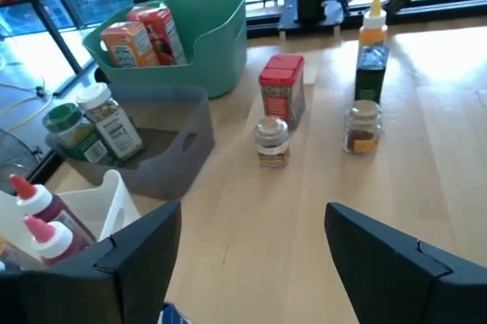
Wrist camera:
Please say whether the box seen at (x=281, y=74) lies to the right of the robot's hand. Yes
The orange bottle seen at (x=374, y=28) — depth, in centimetres? Just the number. 39.6
What is the depth gap between the gripper fingertips and the box seen at (x=281, y=74), along the approach direction only, in centimetres? Just the number. 29.0
left/right distance from the fingertips to the orange bottle seen at (x=374, y=28)
I need it in centimetres. Just the number. Count right as positive. 19.2
